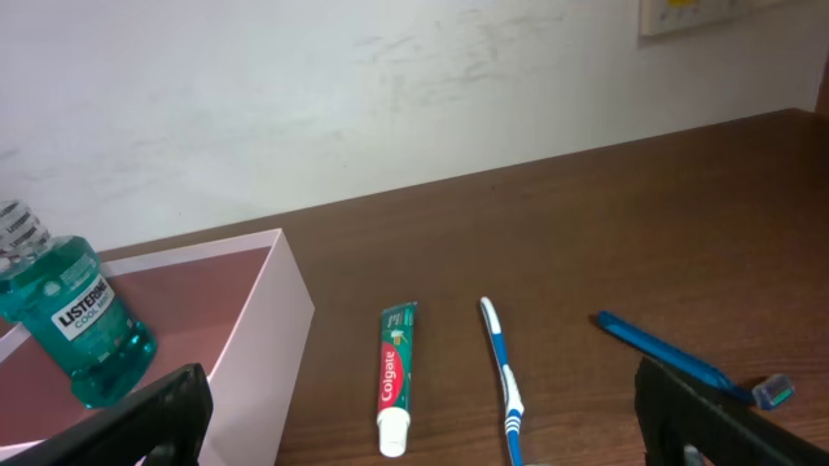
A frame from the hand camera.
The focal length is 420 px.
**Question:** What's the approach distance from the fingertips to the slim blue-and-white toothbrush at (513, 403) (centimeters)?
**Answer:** about 12.3 cm

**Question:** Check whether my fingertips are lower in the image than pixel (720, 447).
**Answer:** no

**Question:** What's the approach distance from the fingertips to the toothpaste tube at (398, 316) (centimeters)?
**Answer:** about 22.5 cm

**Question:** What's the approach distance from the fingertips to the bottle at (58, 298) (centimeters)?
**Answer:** about 18.7 cm

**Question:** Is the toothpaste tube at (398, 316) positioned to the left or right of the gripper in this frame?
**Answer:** left

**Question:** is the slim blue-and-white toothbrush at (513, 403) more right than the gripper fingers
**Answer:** yes

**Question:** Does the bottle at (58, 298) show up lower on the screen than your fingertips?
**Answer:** no

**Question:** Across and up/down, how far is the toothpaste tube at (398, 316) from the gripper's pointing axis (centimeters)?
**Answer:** left: 1.2 cm / down: 14.4 cm

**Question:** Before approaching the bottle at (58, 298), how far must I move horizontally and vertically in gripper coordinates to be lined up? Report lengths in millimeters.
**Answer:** left: 263 mm / down: 103 mm

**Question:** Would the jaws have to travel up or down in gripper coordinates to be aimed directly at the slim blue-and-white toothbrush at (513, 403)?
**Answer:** down

